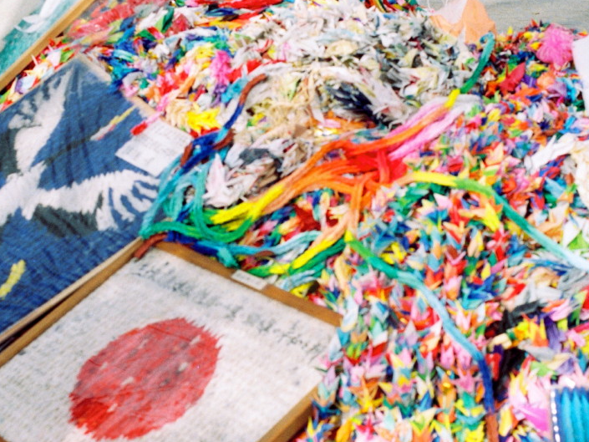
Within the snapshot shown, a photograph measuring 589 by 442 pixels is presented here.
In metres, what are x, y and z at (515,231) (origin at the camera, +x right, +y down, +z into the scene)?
(0.64, 0.03, 2.88)

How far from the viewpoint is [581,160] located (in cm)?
306

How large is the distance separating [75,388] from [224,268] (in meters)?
0.60

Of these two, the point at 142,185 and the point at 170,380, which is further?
the point at 142,185

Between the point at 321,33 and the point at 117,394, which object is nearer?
the point at 117,394

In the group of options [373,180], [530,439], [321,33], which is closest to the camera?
[530,439]

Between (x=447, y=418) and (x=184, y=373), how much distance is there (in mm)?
781

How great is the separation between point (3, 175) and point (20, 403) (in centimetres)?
122

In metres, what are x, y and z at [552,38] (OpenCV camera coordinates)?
(1.03, -0.73, 3.98)

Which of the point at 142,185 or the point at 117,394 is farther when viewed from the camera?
the point at 142,185

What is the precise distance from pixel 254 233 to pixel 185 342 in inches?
18.9

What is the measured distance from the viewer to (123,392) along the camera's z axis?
112 inches

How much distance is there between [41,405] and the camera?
9.48 ft

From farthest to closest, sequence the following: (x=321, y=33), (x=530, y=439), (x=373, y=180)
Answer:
1. (x=321, y=33)
2. (x=373, y=180)
3. (x=530, y=439)

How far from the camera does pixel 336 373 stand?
2.73 meters

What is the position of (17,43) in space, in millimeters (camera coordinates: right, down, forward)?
(-1314, -844, 4676)

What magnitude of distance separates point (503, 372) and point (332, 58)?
1.51m

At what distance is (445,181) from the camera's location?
2.96m

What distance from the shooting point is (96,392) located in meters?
2.87

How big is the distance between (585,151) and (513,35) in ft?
4.08

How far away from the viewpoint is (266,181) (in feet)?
11.0

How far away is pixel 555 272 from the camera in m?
2.77

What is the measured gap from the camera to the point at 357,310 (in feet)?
9.13
